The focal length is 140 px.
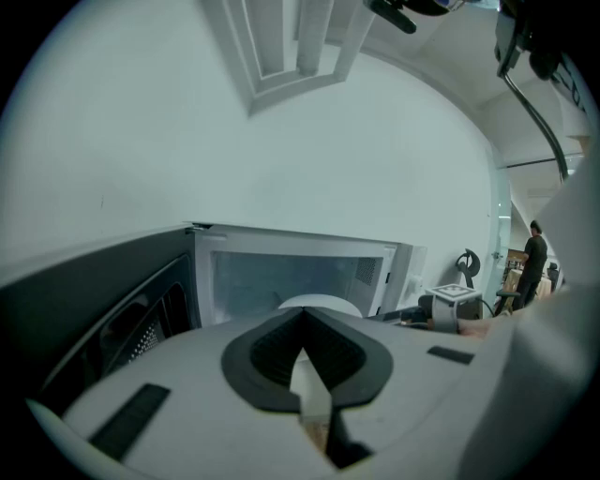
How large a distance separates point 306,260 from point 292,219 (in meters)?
0.260

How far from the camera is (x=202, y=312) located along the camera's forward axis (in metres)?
0.142

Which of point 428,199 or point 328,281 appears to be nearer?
point 328,281

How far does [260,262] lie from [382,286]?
0.357 meters

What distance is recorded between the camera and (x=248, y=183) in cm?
64.7

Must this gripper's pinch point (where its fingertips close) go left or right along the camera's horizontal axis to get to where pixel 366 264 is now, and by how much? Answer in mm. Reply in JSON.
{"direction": "right", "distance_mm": 130}

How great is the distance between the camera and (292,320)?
0.293 ft

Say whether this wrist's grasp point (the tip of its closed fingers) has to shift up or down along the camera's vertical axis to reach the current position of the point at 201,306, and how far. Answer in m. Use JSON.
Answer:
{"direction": "down", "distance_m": 0.029}

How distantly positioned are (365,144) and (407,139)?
373 millimetres

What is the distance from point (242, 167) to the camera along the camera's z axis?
63.6 centimetres

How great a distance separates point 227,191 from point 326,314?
68.1 cm

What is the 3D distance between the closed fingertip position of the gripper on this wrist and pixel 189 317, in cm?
12.6

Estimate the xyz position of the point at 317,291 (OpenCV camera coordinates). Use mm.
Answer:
(55, 176, 458)

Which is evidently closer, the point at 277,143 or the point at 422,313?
the point at 422,313

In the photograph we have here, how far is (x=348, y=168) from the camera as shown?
67.8cm

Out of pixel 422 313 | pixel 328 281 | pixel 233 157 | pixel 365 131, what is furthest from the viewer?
pixel 365 131

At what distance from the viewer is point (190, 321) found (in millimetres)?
113

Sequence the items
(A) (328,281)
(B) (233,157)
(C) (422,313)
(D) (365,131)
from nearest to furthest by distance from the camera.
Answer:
(C) (422,313) → (A) (328,281) → (B) (233,157) → (D) (365,131)

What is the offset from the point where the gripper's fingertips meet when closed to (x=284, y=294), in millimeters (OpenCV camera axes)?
(-60, 122, 314)

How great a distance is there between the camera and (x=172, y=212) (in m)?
0.305

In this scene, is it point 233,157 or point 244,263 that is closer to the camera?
point 244,263

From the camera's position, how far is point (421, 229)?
2.474ft

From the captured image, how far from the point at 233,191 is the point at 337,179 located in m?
0.522

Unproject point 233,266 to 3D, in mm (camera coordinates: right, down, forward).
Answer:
(-206, 86, 405)

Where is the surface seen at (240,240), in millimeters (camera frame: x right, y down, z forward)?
(-68, 2, 152)

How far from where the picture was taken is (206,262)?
0.466ft

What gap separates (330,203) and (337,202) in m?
0.040
